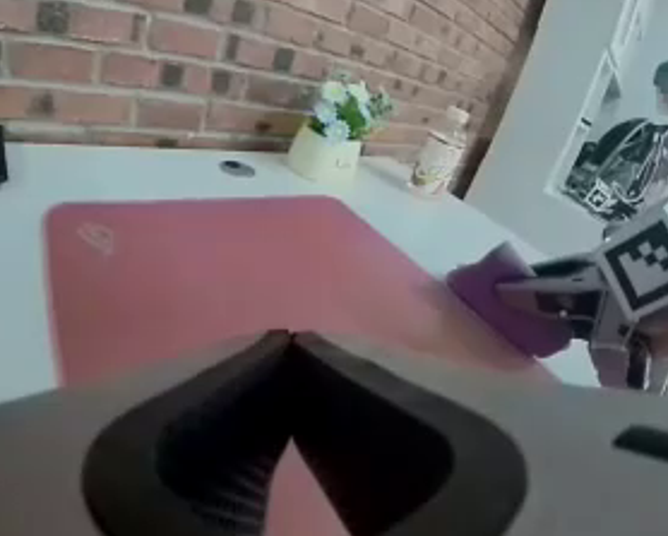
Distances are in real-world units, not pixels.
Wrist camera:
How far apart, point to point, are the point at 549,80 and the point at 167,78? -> 46.9 inches
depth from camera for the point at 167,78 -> 17.2 inches
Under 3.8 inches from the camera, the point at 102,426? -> yes
